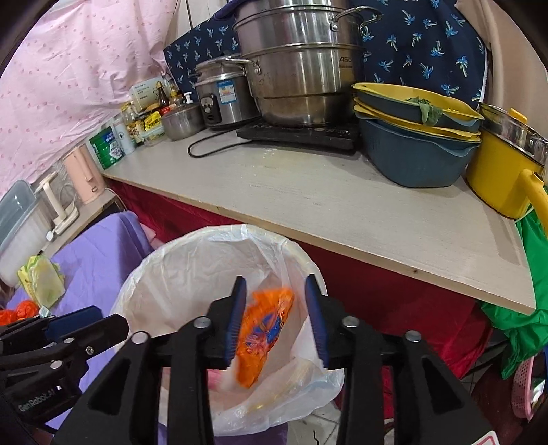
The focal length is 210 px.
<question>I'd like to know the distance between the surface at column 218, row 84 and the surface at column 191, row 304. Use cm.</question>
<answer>60.3 centimetres.</answer>
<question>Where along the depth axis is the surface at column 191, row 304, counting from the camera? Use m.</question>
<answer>0.327 metres.</answer>
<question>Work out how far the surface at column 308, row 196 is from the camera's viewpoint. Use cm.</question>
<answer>29.6 centimetres.</answer>
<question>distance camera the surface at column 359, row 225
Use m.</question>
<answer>0.241 metres.</answer>
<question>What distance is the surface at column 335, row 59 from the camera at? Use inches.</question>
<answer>11.3 inches.</answer>
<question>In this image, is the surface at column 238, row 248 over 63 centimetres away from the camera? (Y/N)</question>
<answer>N.</answer>
